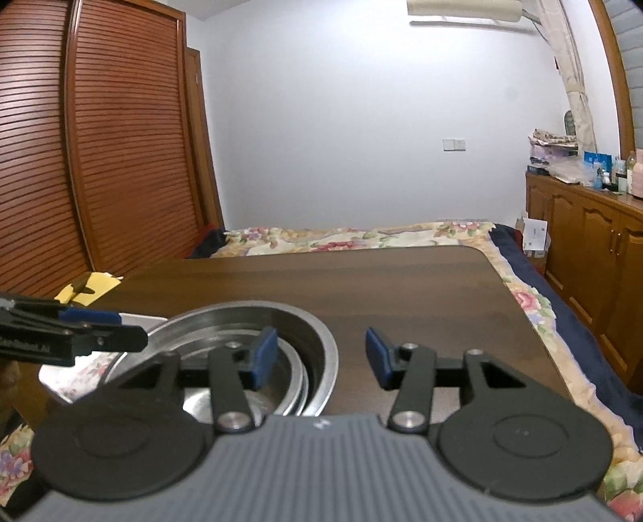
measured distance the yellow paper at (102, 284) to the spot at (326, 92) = 1.86 m
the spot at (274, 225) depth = 2.35 m
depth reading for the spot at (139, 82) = 0.91 m
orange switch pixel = no orange switch in view
